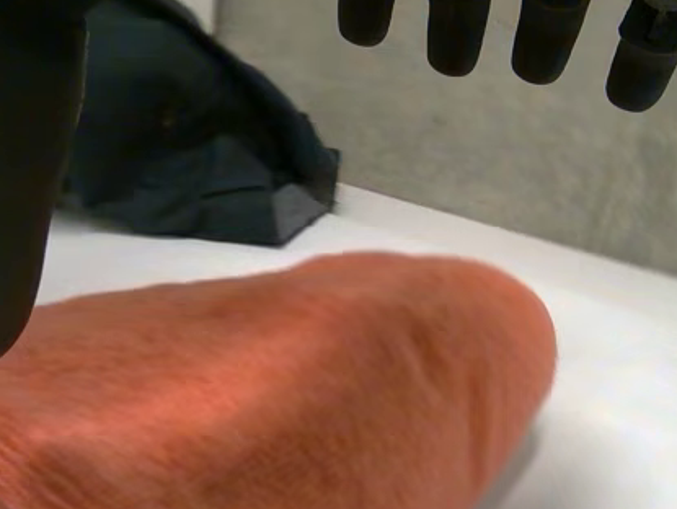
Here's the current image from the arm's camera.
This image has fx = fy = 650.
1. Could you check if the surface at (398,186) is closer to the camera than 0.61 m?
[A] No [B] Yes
A
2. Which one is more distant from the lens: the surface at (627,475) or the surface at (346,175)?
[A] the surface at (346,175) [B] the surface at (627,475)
A
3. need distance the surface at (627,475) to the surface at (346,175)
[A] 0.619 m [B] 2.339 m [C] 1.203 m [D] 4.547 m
A
